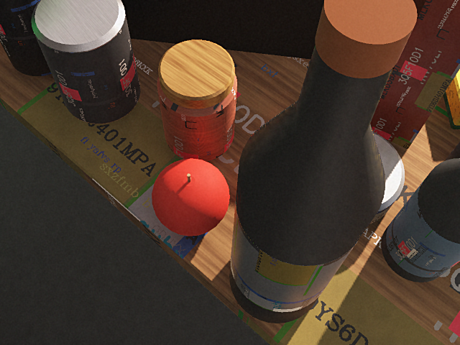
the bottle at (316, 164) distance from lens (inches) = 8.8
range to the can at (89, 57) (inches) = 16.3
camera depth of the jar at (198, 99) (inches) = 15.6
farther from camera (point (129, 0) vs point (330, 90)) = point (129, 0)
lens-to-point (1, 224) distance (inches) = 51.2
the can at (89, 57) to the bottle at (316, 164) straight line (inches) = 10.0
further back: point (308, 154) or point (238, 292) = point (238, 292)
